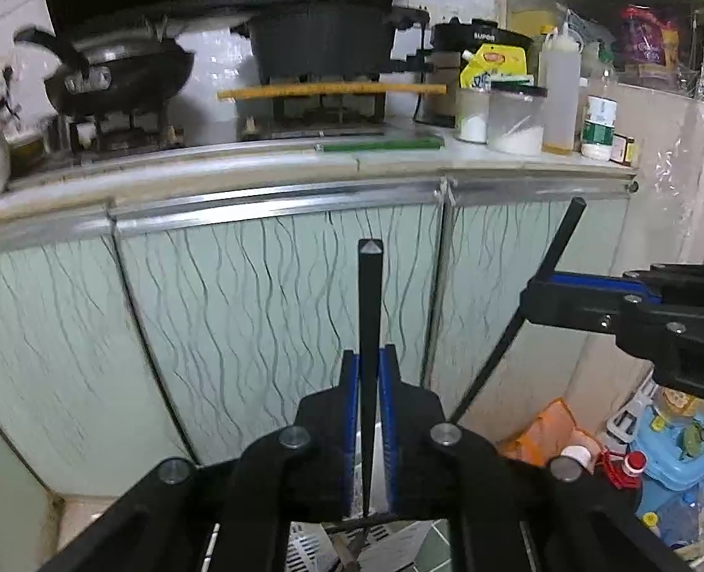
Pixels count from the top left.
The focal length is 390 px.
Estimate the distance between the camera and the point at (290,135). In millimeters, please. No need to be exact. Tell me briefly.
Depth: 585 millimeters.

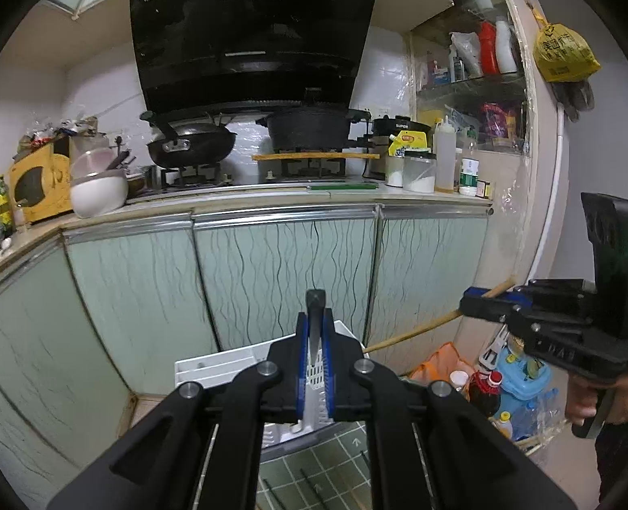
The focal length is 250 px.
Estimate the distance between the camera and the point at (345,354). In millimeters, please. No need to be exact. Tell me briefly.
Depth: 86 millimeters.

